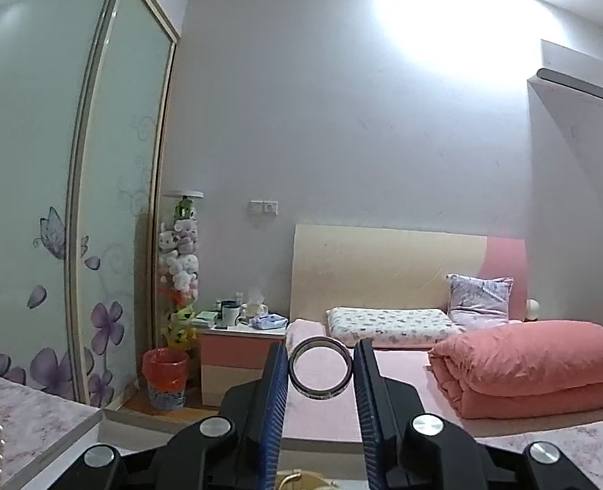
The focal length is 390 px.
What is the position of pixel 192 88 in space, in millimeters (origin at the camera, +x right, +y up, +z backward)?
(-719, 1024, -2317)

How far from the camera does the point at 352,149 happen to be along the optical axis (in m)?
2.296

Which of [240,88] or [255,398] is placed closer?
[255,398]

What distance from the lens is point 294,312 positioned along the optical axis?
87.39 inches

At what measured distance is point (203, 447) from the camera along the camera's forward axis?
0.230 feet

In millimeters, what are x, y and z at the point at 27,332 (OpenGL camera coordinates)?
(-1027, -314, -1148)

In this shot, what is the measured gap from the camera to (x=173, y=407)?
6.116 feet

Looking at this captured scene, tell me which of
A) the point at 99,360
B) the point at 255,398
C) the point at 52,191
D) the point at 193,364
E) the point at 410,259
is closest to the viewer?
the point at 255,398

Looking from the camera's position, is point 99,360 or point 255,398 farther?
point 99,360

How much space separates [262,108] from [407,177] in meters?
1.000

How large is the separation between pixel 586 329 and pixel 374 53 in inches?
80.36

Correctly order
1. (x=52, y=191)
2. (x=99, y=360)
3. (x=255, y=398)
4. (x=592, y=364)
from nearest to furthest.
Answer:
(x=255, y=398) → (x=592, y=364) → (x=52, y=191) → (x=99, y=360)

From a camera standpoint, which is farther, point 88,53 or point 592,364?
point 88,53

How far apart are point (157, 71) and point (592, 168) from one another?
3.103m

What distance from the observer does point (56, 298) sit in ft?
4.427

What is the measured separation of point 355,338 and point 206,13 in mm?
2330

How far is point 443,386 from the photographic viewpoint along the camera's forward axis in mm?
1296

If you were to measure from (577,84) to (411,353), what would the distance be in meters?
2.329

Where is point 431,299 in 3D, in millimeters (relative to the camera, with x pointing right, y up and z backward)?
(766, -323, -2188)

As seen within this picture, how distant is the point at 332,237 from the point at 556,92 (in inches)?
79.77

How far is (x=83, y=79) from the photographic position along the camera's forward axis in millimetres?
1398

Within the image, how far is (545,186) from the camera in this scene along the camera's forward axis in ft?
7.408

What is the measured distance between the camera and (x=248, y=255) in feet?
7.571
